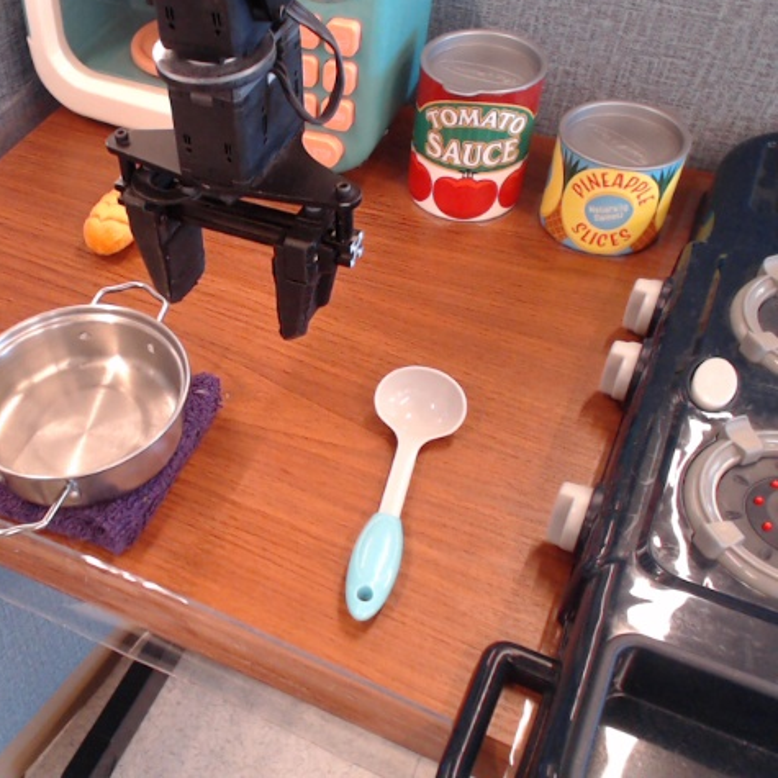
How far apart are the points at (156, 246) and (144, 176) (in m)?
0.03
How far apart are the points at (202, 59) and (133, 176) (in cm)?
7.7
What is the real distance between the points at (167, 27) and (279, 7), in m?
0.04
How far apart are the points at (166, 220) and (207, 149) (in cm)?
4.8
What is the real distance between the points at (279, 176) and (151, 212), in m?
0.05
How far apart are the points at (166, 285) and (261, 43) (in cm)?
11.2
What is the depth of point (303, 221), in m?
0.35
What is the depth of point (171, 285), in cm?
39.9
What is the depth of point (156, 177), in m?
0.37
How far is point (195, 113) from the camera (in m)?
0.33
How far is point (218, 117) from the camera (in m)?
0.33
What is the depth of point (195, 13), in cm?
30.4
